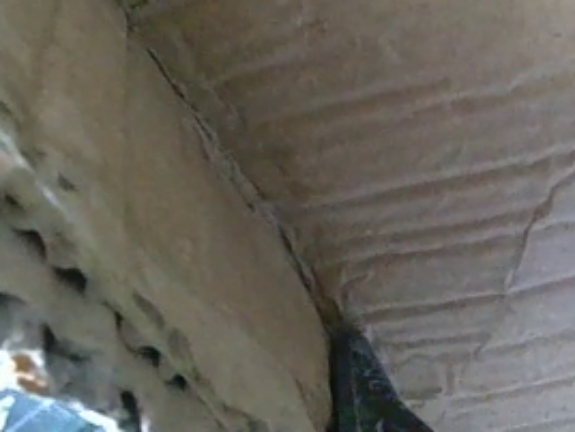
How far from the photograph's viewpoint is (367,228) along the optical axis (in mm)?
128

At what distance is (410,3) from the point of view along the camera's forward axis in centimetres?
10.4

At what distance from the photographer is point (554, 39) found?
10.6 cm

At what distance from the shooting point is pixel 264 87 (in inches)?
4.44

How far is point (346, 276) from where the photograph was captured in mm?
133

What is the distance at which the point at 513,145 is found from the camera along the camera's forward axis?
0.12m

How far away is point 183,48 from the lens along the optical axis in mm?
109

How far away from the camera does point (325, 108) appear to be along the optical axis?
11.4 cm

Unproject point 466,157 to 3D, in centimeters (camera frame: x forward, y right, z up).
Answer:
(11.9, 2.6, 0.8)

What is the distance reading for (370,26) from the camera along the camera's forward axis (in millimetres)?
106
